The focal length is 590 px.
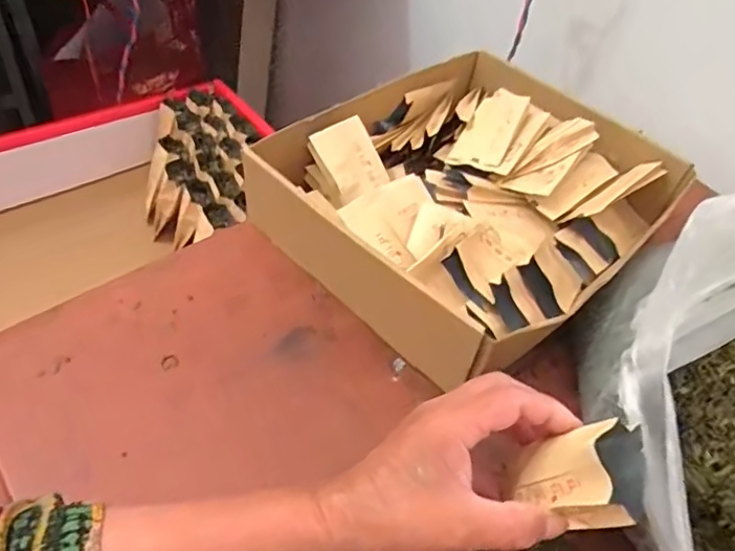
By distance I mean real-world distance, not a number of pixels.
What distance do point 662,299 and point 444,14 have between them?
2.801ft

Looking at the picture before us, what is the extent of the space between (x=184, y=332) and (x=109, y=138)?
0.413 metres

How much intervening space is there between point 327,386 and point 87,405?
6.81 inches

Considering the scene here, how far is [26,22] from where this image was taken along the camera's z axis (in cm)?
75.9

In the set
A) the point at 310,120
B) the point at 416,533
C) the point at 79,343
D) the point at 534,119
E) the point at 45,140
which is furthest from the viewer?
the point at 45,140

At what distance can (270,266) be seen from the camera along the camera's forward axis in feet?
1.720

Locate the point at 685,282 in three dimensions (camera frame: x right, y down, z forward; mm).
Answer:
(182, 4, 339)

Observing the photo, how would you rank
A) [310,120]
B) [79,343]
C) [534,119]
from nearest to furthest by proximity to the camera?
[79,343], [310,120], [534,119]

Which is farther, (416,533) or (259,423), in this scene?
(259,423)

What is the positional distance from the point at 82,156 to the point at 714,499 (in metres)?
0.753

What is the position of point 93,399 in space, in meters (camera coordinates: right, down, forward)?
(-0.198, 0.090, 0.428)

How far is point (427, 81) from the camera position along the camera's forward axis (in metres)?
0.609

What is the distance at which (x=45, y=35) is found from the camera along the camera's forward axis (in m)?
0.774

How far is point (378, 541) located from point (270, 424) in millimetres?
160

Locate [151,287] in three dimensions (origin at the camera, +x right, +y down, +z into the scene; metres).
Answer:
(-0.182, 0.010, 0.498)

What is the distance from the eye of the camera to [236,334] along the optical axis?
47.7 centimetres

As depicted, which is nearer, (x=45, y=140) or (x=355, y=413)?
(x=355, y=413)

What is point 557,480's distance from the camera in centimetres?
31.3

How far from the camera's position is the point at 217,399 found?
441 millimetres

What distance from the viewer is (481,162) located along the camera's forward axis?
0.560 meters

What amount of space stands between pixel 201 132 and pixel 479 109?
356 mm

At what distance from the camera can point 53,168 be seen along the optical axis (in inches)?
29.29

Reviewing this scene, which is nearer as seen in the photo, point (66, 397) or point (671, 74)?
point (66, 397)
